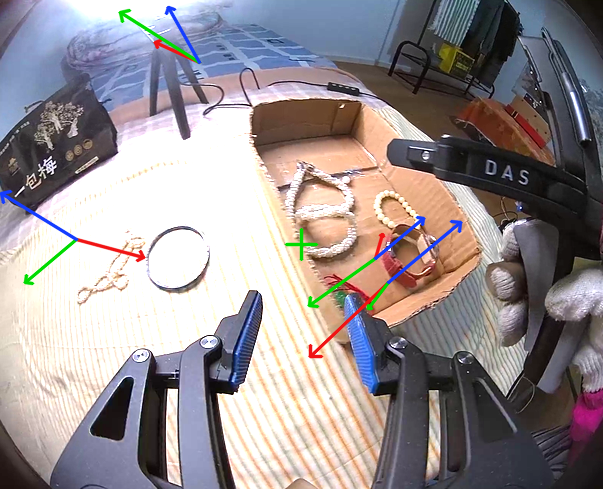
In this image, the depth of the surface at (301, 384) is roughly 17.2 centimeters.
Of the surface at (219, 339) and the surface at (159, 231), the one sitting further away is the surface at (159, 231).
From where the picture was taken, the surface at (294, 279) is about 21.4 centimeters away.
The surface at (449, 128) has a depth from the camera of 118.6 centimeters.
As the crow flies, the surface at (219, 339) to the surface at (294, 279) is 13.9 centimeters.
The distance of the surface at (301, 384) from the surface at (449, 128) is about 165.4 centimeters.
